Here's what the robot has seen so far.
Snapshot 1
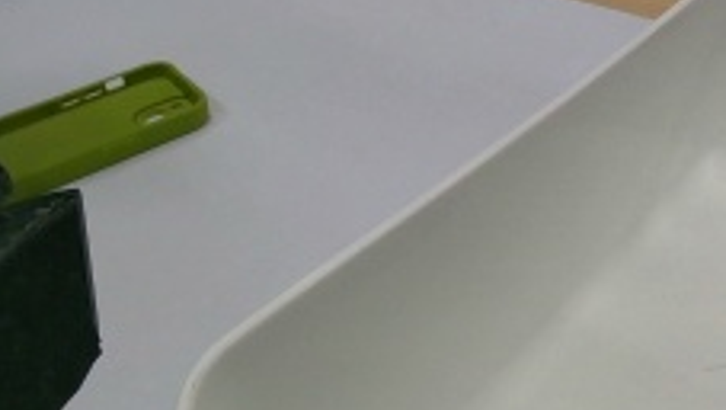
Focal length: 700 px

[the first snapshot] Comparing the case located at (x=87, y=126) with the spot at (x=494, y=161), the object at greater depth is the case located at (x=87, y=126).
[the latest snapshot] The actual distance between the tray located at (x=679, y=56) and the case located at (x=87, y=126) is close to 30.8 cm.
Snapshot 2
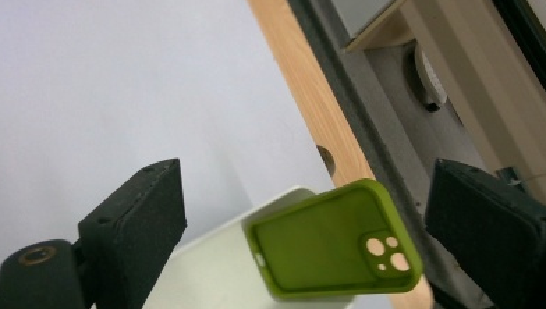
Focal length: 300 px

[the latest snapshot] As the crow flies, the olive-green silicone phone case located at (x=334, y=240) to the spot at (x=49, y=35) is 30.3 cm.
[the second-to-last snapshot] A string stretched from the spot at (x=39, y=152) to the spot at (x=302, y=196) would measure 15.8 cm.
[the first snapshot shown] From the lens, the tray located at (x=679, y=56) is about 24.3 cm away.
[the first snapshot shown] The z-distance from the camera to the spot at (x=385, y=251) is 15.9 cm.
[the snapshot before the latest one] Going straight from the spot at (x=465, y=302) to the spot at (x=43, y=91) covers 34.8 cm.
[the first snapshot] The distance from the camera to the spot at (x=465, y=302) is 19.6 cm.
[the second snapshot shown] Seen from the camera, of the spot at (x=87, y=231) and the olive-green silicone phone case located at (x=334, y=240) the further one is the olive-green silicone phone case located at (x=334, y=240).
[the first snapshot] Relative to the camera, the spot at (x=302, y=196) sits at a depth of 32.5 cm.
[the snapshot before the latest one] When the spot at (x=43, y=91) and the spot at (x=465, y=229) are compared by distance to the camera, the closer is the spot at (x=465, y=229).
